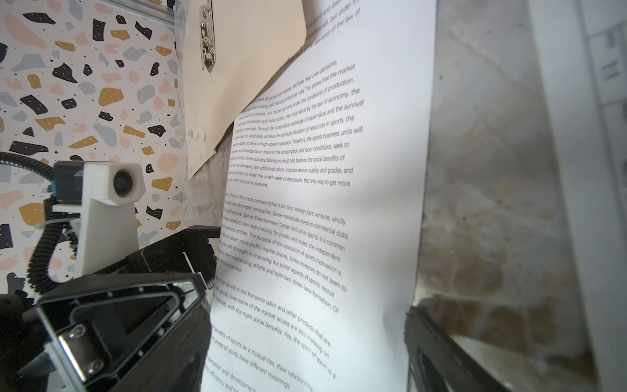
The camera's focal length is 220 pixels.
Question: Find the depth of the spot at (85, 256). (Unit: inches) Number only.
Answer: 6.3

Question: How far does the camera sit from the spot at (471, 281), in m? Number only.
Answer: 0.077

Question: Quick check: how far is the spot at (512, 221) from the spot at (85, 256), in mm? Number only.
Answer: 246

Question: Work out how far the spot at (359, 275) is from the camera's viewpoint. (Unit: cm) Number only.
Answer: 11.7

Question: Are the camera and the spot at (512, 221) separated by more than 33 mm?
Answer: yes

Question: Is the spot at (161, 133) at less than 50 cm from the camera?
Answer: no

